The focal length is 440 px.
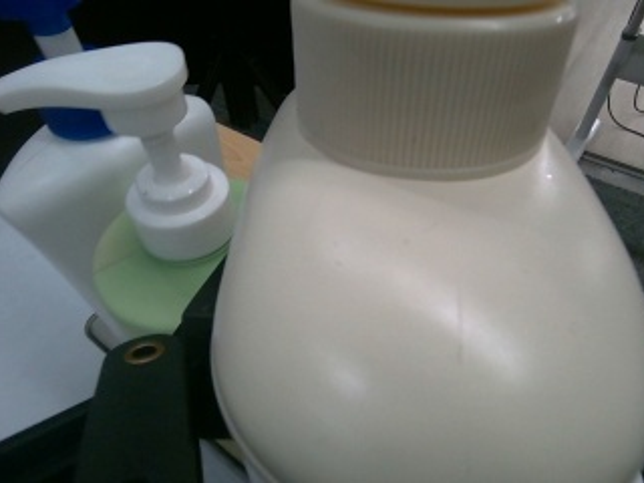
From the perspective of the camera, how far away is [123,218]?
181mm

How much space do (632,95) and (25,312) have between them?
6.815ft

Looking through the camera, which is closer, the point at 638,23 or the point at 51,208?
the point at 51,208

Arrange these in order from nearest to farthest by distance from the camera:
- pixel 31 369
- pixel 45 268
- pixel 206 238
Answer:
pixel 206 238 < pixel 31 369 < pixel 45 268

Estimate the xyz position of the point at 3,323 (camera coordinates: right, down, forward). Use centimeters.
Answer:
(-25.9, 6.7, 37.7)

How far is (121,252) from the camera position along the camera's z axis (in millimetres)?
170

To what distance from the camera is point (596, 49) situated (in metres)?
1.880

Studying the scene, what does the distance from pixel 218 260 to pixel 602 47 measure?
7.712 ft

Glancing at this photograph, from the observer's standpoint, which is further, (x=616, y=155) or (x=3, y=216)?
(x=616, y=155)

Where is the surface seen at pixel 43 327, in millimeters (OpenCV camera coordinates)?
(-225, 70, 373)

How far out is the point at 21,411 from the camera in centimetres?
32.8

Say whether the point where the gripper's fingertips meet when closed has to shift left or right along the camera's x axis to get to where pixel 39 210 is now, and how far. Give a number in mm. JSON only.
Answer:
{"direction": "left", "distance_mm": 131}

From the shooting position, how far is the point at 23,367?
350mm

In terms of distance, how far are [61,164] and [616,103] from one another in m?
1.992

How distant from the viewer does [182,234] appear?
149 mm

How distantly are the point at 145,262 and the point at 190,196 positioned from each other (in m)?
0.035

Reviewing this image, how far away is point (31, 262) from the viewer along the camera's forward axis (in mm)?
418

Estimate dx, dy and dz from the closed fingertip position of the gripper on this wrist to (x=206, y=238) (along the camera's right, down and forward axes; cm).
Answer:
(-5.8, -0.7, 4.3)

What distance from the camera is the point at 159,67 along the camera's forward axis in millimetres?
130

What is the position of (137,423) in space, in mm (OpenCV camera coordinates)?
(-26, 26, 64)

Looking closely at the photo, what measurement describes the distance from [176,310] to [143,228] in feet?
0.097

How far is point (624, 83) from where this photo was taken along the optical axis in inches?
67.43

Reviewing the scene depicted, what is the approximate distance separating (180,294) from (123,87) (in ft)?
0.225

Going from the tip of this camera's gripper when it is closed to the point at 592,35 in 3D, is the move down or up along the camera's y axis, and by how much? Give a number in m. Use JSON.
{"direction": "up", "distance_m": 0.988}

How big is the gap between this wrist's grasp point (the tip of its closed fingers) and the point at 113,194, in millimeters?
134

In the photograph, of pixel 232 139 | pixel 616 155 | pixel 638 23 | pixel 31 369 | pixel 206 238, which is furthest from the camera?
pixel 616 155
